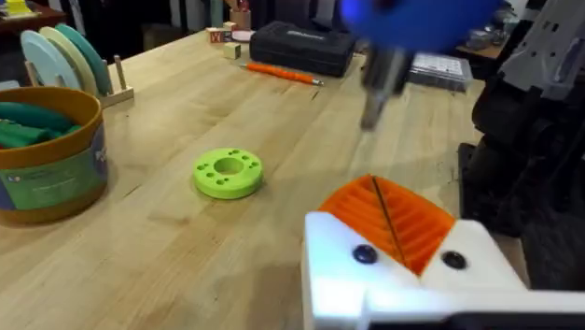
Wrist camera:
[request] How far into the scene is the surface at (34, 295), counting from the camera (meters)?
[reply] 0.288 m
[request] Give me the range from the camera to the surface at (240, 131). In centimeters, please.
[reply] 54.3 cm
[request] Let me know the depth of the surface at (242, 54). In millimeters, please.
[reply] 847 mm
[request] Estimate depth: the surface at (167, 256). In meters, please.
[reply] 0.334 m
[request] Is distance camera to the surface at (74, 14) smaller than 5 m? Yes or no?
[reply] yes
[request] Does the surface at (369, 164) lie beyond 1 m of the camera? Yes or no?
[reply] no
